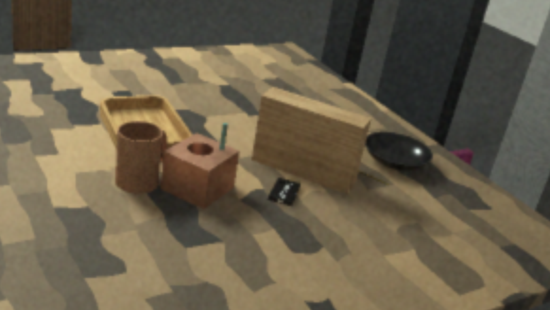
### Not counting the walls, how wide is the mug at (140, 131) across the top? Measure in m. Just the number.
0.067

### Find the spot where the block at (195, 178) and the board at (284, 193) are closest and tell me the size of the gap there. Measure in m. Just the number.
0.063

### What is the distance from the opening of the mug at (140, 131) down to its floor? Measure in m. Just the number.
0.093

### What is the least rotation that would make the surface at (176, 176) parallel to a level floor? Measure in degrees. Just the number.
90

